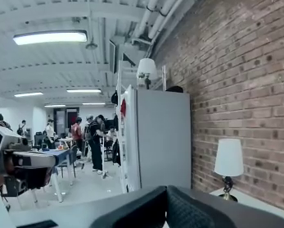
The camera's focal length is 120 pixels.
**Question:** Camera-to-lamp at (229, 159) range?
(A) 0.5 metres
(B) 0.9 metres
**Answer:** (A)

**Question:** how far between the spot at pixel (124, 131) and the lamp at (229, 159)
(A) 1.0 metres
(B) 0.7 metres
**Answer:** (A)

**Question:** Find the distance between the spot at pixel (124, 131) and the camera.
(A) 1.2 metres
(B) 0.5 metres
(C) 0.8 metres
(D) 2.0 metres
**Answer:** (A)

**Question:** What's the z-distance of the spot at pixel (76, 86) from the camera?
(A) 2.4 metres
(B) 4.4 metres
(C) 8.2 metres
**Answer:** (B)

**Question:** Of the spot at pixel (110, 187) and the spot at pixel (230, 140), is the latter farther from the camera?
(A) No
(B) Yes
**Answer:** (A)

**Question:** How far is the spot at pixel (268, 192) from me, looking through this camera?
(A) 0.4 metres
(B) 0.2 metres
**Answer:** (A)

